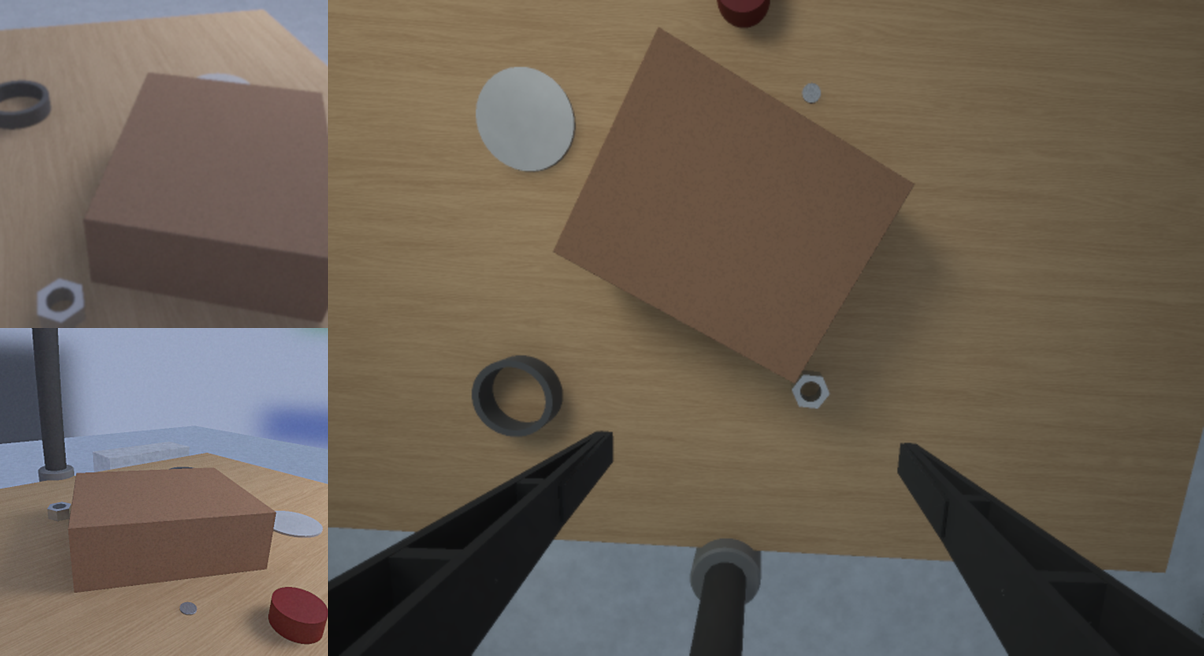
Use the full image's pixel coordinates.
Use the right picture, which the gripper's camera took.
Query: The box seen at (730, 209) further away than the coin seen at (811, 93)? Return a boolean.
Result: False
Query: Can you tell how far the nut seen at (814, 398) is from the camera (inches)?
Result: The depth is 18.3in.
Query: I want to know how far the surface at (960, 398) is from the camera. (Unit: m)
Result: Roughly 0.478m.
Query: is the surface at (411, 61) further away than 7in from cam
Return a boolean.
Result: True
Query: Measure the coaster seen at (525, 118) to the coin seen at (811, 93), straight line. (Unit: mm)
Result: roughly 307mm
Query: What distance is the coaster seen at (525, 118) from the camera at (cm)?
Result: Its depth is about 42.1cm.
